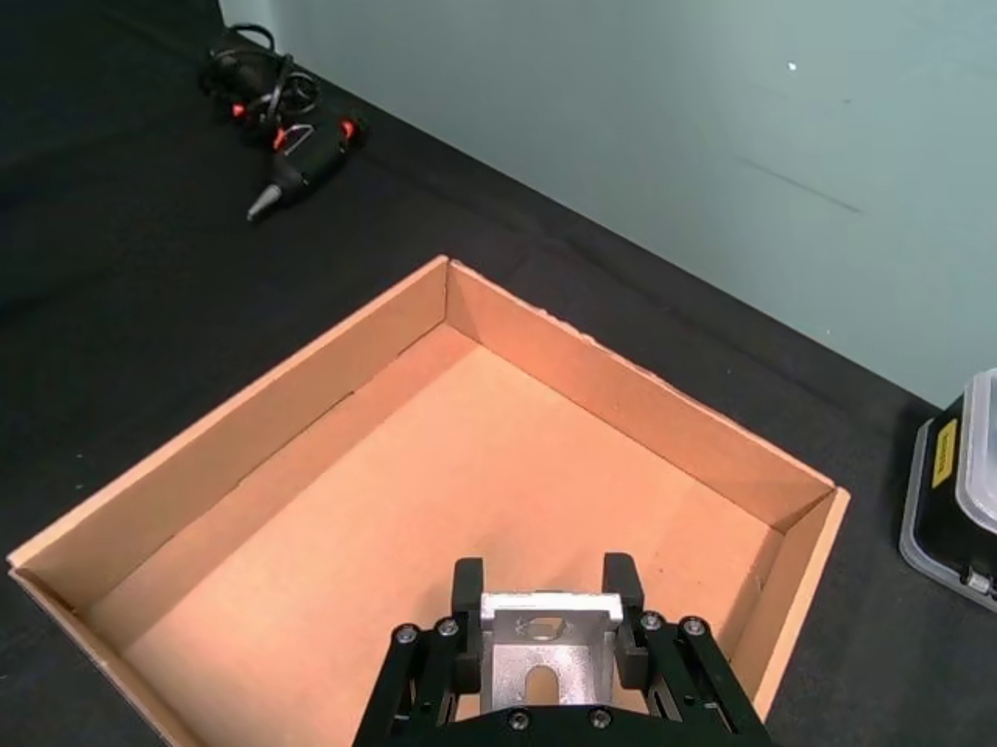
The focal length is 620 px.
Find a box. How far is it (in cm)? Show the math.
Pixel: (237, 579)
Endpoints: (54, 525), (815, 471)
Apparent span = √((815 − 54)² + (525 − 471)²) = 763 px
Actual span ≈ 26.3 cm
Distance = focal length × actual span ÷ apparent span = 620 × 26.3 ÷ 763 = 21.4 cm
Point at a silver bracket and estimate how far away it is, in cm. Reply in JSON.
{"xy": [563, 631], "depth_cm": 14.7}
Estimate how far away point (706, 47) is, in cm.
54.6
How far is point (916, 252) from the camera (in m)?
0.529
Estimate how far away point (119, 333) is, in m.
0.287
